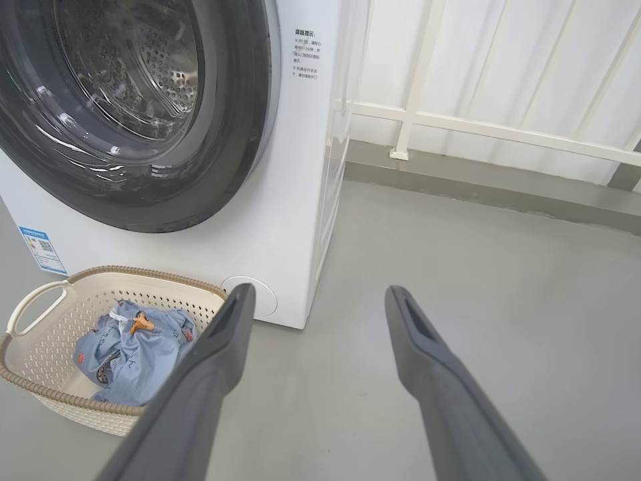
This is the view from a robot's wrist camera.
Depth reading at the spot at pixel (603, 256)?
~95.0 cm.
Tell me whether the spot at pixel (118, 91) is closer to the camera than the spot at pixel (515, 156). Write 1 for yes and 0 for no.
1
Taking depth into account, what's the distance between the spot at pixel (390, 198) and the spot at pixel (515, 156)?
~54.0 cm.
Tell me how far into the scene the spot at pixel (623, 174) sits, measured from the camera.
~117.0 cm.
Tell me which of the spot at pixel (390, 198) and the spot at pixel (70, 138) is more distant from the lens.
The spot at pixel (390, 198).
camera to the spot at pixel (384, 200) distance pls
~108.1 cm.
